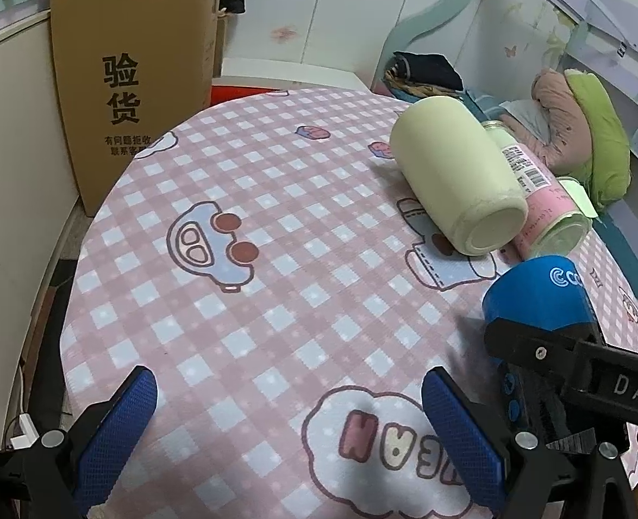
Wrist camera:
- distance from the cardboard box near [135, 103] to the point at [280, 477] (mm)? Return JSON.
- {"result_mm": 979}
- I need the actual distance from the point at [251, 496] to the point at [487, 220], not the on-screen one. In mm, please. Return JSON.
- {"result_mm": 193}
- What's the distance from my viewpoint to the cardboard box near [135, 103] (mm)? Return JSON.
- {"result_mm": 770}
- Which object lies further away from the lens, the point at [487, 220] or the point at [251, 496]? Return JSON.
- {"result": "point at [487, 220]"}
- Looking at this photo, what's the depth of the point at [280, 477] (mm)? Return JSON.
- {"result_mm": 113}
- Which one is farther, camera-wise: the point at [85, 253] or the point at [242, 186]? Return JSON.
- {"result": "point at [242, 186]"}
